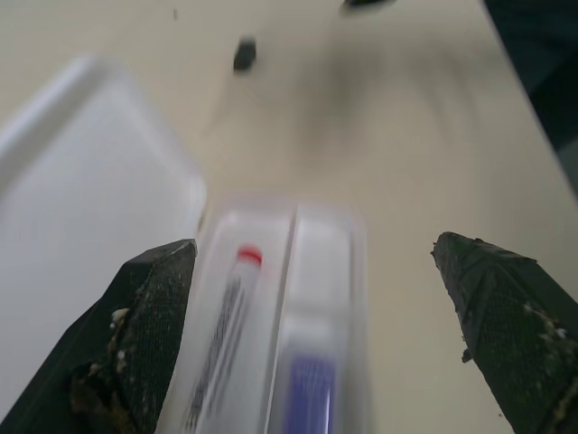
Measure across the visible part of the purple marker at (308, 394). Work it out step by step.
Real size: about 1.8 cm
Opposite edges: (289, 394), (332, 396)
Size in the image = sqrt((332 - 289)^2 + (396 - 394)^2) = 43 px
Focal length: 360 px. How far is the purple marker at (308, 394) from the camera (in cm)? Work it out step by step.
Depth = focal length * real size / size in the image = 360 * 1.8 / 43 = 15.1 cm
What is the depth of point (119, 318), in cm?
6.3
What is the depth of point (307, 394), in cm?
14.2
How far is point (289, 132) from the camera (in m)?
0.269
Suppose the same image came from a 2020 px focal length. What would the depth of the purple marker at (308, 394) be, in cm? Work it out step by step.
Depth = focal length * real size / size in the image = 2020 * 1.8 / 43 = 84.6 cm
